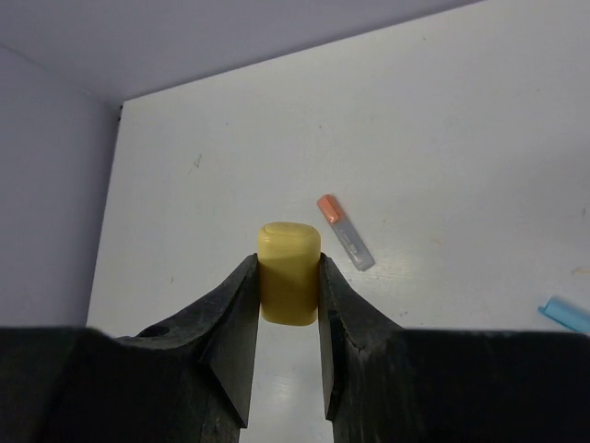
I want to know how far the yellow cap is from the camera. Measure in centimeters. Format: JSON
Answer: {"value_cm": 13.3}
